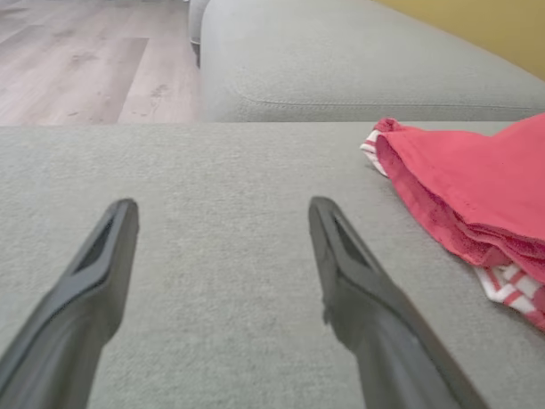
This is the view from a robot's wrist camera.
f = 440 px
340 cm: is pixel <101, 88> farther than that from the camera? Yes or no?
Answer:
No.
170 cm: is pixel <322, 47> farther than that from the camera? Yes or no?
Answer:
No.
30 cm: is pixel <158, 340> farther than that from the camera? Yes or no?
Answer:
No.
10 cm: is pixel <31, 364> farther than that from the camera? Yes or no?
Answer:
No.
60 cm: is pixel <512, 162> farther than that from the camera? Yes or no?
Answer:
No.
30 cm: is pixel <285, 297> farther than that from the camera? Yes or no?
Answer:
No.
